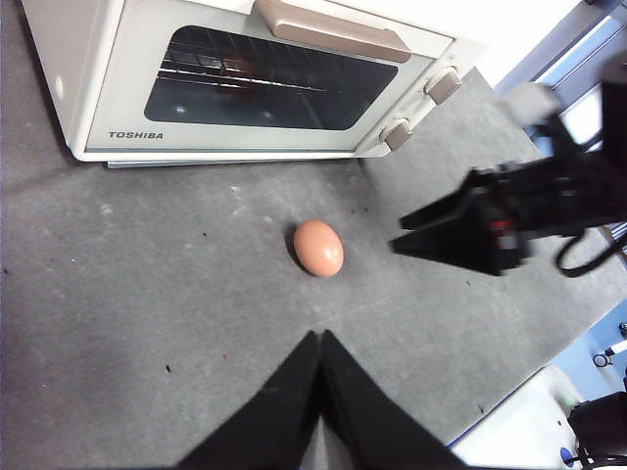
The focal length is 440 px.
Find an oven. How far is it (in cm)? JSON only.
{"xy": [117, 78], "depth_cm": 28.5}
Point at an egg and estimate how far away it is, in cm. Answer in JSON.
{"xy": [319, 249], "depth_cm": 42.1}
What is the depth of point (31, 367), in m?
0.272
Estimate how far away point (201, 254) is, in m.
0.380
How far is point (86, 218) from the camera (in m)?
0.342
